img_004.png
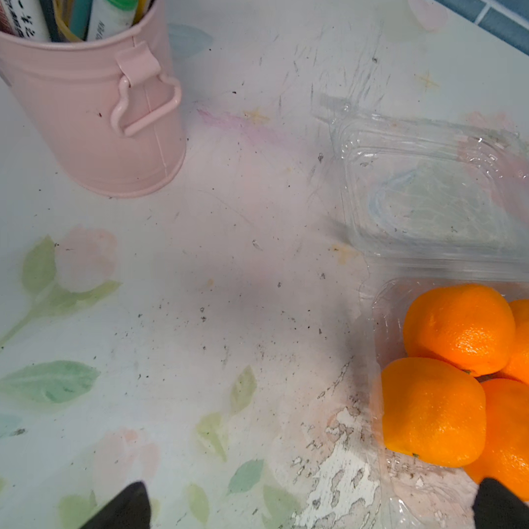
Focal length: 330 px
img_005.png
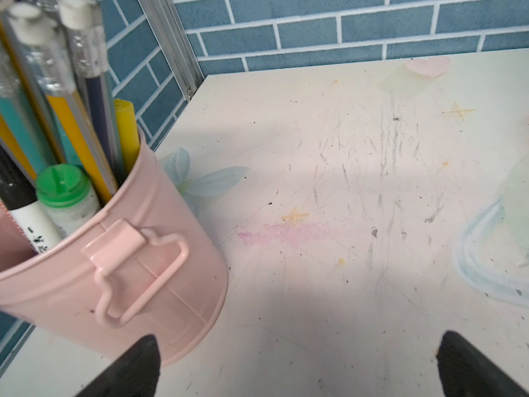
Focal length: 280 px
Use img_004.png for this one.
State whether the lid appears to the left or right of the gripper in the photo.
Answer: Right
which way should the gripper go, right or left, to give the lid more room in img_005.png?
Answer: Right
